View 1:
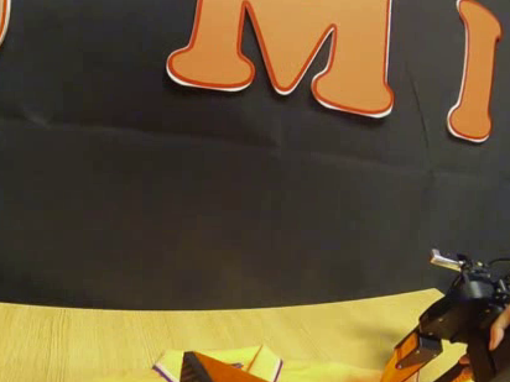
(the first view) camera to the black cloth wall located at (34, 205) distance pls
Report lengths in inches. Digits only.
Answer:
19.3
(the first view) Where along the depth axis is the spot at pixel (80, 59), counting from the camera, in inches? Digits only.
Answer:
17.6
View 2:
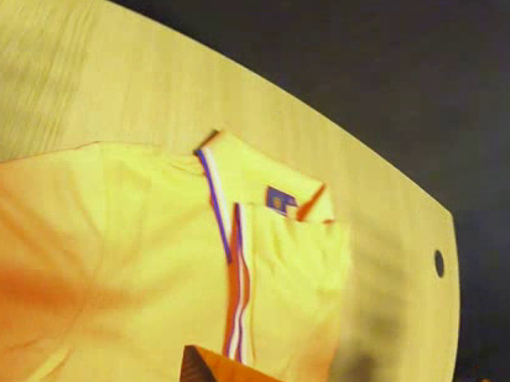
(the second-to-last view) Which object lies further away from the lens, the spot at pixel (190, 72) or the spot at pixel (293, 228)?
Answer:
spot at pixel (293, 228)
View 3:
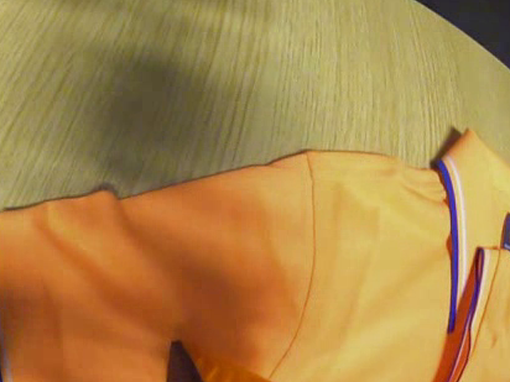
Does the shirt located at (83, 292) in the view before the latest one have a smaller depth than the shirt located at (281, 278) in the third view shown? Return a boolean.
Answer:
False
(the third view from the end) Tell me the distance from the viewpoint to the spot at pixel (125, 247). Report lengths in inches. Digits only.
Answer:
21.9
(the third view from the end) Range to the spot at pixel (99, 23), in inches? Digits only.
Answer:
17.3
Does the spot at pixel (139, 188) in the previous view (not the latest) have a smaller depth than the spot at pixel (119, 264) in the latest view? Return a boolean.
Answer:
False
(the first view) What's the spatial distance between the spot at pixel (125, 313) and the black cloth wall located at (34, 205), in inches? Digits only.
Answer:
9.5
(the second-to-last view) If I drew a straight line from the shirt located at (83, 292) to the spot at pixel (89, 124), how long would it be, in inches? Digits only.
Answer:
5.6
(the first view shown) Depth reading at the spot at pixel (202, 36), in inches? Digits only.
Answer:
19.1
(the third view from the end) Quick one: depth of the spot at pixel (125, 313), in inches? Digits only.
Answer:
22.4
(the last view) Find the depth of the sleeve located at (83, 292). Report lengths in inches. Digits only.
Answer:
5.2
